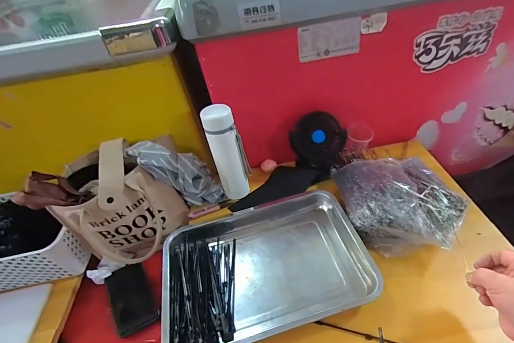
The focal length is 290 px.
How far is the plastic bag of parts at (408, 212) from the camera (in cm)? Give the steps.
Endpoints: (343, 205), (467, 205)
True size ≈ 24.1 cm
Size in pixels = 467 − 343 = 124 px
Distance from the camera = focal length × true size ÷ size in pixels = 290 × 24.1 ÷ 124 = 56.4 cm
